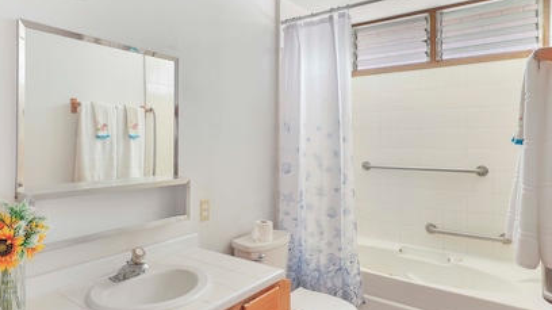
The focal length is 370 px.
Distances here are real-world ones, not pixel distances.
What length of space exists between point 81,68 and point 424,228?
270cm

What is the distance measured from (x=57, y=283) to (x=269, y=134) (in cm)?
162

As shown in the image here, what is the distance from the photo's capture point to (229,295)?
4.41ft

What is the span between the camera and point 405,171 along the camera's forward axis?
10.3ft

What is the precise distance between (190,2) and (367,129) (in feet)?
6.42

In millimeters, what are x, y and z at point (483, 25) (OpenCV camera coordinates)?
(1470, -949, 2895)

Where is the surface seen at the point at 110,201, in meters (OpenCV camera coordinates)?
(-0.72, 0.20, 1.51)

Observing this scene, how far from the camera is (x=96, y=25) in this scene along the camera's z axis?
1.42 m

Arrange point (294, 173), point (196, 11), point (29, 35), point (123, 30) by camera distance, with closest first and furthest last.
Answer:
point (29, 35)
point (123, 30)
point (196, 11)
point (294, 173)

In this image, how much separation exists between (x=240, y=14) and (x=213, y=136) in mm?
801

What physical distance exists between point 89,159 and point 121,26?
60cm

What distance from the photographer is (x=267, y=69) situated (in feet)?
8.27

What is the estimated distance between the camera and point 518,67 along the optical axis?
2.76 m

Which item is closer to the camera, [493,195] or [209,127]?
[209,127]

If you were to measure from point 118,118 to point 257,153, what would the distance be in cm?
109

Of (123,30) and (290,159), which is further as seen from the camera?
(290,159)

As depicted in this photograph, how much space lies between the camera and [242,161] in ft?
7.54

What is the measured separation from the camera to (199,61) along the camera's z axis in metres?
1.95

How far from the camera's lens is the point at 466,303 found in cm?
227

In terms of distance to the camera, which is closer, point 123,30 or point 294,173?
point 123,30

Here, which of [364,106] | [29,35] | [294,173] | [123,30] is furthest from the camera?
[364,106]

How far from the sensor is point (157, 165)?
5.59ft

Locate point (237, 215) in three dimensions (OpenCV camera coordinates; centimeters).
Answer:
(-25, 37, 225)
